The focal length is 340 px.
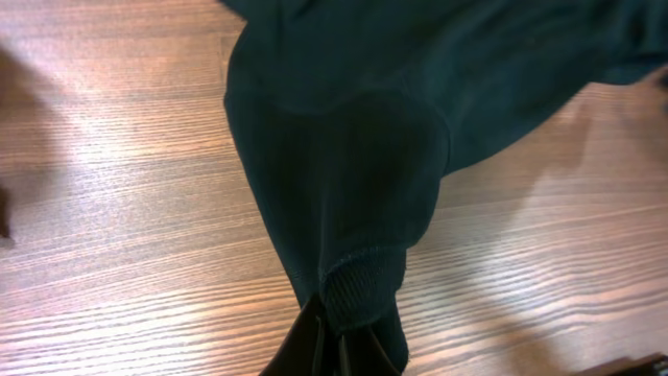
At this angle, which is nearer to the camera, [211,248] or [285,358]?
[285,358]

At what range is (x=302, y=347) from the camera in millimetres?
64

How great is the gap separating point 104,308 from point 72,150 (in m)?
0.136

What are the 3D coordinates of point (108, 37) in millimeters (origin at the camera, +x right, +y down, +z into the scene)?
(-185, -124, 273)

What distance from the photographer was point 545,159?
0.399 metres

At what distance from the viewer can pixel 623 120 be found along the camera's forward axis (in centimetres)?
42.6

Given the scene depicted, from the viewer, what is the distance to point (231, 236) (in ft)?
1.024

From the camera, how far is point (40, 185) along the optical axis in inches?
10.60

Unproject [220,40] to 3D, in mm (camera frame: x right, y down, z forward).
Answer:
(-100, -130, 295)

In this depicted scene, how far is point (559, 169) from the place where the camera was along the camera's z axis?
1.333 ft

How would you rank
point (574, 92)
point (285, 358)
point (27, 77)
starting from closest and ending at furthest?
point (285, 358) < point (27, 77) < point (574, 92)

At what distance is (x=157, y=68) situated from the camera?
0.284 meters

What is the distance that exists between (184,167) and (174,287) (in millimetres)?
108

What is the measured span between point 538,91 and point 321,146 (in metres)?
0.265

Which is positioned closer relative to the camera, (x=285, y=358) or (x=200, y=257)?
(x=285, y=358)

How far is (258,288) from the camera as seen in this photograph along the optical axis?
1.059ft

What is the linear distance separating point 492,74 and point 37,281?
1.526 feet
